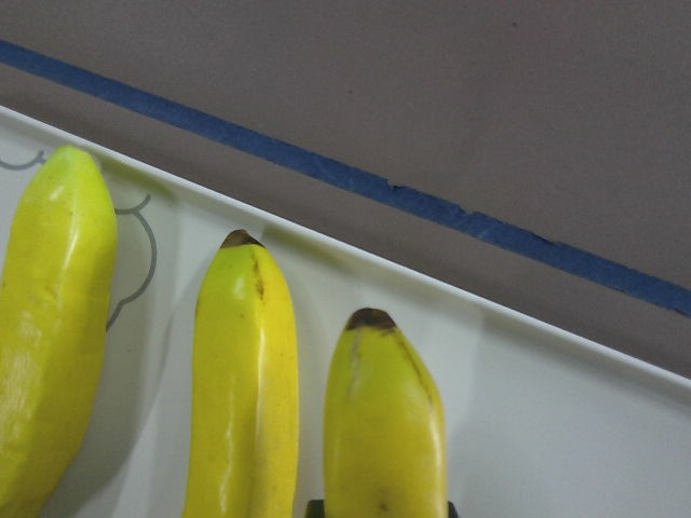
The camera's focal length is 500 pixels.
distance from the surface at (136, 417) to the surface at (189, 50):
15.8 cm
estimated depth of the surface at (656, 100):
19.3 cm
depth of the surface at (136, 417):
21.0 cm
depth at the surface at (614, 28):
19.6 cm
